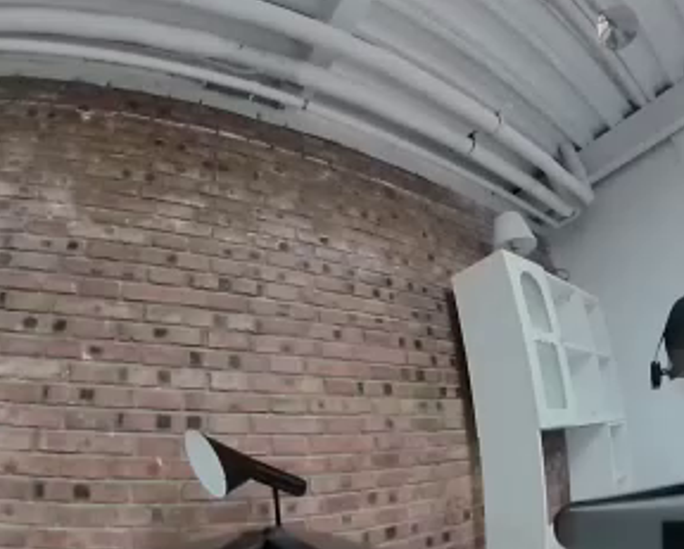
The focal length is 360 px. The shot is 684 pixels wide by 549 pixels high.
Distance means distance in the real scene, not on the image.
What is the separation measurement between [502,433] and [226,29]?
1.743m

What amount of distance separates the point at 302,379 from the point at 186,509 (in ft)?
1.648

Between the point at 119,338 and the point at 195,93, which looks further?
the point at 195,93

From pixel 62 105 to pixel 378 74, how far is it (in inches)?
46.92

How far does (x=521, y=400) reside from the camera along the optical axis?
1189 mm

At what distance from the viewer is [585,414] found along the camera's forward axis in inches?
57.65

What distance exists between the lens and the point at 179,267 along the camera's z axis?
972 millimetres

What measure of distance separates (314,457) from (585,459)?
1.663 m

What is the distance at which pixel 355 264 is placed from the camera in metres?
1.379

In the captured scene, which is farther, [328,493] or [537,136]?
[537,136]

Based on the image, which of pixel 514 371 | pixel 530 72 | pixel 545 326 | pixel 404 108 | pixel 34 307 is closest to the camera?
pixel 34 307

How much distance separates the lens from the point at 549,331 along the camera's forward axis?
4.570 feet

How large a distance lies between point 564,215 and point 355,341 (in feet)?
6.507

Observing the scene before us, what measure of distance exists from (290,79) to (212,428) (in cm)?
125.1

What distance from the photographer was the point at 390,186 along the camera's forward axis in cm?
176.7

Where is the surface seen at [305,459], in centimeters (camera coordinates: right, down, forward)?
(-9.0, 52.2, 92.1)

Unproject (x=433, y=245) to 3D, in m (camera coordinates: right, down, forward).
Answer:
(0.429, -0.139, 1.744)

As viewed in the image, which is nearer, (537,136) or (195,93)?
(195,93)

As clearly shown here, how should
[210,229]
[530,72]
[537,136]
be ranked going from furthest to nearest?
[537,136] > [530,72] > [210,229]

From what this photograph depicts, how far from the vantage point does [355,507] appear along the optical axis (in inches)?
36.96

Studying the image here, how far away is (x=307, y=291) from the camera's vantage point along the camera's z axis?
3.923 feet

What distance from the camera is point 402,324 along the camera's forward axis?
138.7cm

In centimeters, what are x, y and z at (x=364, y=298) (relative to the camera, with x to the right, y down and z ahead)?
(8.3, 8.5, 133.2)
